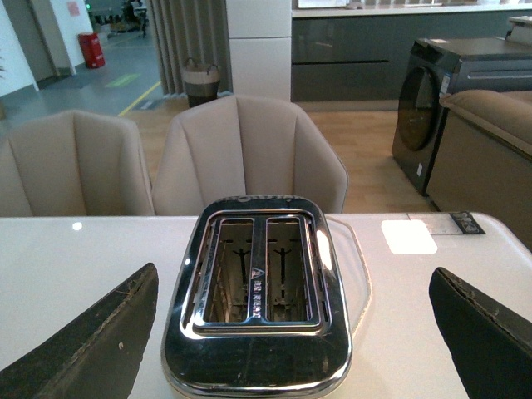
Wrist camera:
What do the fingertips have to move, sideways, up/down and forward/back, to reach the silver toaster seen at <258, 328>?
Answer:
left 1 inch, down 6 inches and forward 4 inches
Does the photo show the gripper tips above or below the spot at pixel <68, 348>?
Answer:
above
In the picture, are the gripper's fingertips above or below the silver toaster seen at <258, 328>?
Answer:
above
